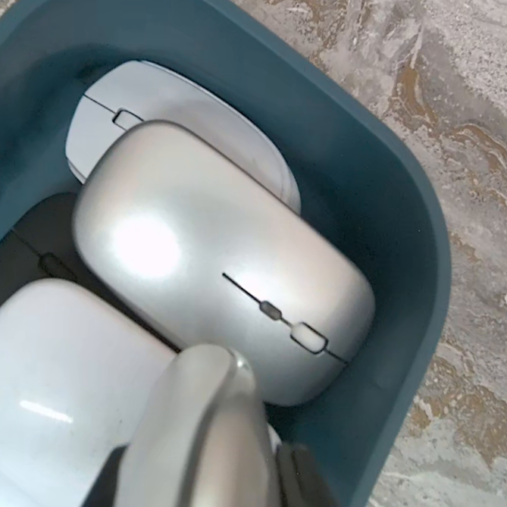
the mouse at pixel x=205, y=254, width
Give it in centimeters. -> 5.8 cm wide.
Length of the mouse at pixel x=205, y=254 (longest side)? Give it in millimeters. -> It comes to about 110 mm.
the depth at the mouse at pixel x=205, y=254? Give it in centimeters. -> About 16.8 cm from the camera.
